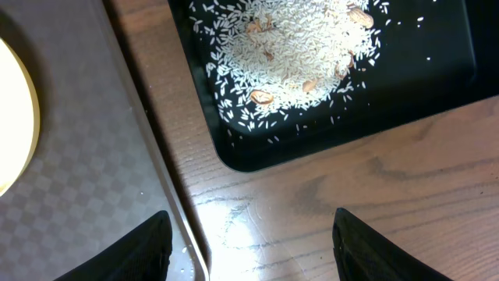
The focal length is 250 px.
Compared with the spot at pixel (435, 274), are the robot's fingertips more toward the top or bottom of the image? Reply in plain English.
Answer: The robot's fingertips are nearer the top of the image than the spot at pixel (435, 274).
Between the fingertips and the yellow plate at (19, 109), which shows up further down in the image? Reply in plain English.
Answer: In the image, the fingertips appear further down.
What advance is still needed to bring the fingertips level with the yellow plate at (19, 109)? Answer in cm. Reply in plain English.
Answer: The remaining forward travel before the fingers are even with the yellow plate at (19, 109) is 13 cm.
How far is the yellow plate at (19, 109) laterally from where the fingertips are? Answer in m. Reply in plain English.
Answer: The lateral move that lines the hand up with the yellow plate at (19, 109) is 0.20 m to the left.
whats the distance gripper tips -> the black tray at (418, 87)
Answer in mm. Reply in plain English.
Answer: The distance from the fingertips to the black tray at (418, 87) is 232 mm.
